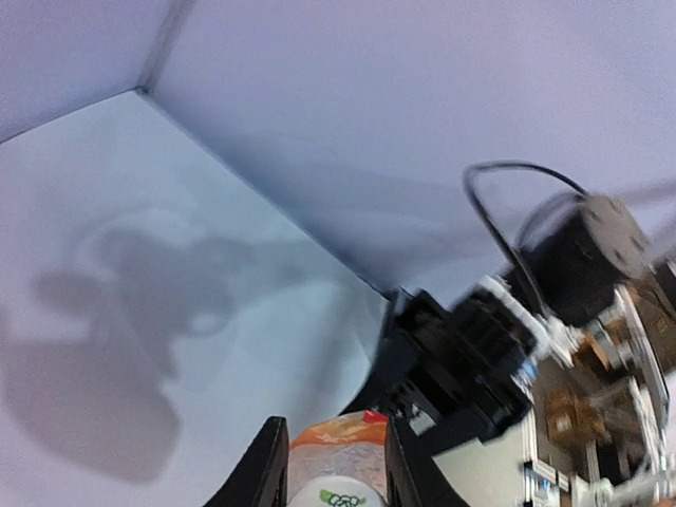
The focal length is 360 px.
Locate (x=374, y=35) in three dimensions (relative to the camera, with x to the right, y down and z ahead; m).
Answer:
(0.064, -0.348, 0.518)

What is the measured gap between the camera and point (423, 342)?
0.185 meters

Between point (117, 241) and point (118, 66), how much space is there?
1.227 ft

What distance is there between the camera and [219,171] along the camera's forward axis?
0.651m

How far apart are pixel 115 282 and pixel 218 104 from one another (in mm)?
419

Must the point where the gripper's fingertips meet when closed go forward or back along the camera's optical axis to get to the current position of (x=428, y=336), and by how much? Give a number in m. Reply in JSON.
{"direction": "forward", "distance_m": 0.095}

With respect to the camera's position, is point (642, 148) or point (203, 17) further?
point (203, 17)

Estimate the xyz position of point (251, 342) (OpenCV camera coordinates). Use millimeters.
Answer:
(-118, 135, 487)

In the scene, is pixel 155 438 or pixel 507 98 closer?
pixel 155 438

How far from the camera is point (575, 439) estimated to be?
231.2cm

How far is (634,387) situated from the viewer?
2.275 metres

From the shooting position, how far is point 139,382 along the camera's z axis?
13.90 inches

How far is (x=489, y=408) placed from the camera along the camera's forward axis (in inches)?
6.52

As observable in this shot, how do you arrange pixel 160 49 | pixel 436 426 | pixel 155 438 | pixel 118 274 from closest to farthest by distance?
pixel 436 426, pixel 155 438, pixel 118 274, pixel 160 49

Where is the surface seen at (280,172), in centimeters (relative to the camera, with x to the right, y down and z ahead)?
(-11.0, -14.9, 69.9)

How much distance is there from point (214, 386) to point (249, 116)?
490 millimetres

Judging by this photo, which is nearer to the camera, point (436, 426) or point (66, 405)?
point (436, 426)

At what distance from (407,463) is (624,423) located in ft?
13.127

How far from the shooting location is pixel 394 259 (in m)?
0.737

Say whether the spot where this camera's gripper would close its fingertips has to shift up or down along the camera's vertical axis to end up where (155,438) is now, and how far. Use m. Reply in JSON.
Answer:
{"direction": "down", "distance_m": 0.160}

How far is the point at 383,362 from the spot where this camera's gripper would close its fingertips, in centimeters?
9.7

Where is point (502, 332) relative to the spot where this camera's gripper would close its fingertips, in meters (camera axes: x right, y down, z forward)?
(0.056, -0.024, 0.019)

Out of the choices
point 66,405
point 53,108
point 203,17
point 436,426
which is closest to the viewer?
point 436,426

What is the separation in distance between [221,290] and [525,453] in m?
0.824

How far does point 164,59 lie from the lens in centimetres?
62.6

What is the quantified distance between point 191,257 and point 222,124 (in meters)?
0.314

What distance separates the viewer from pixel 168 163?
22.76 inches
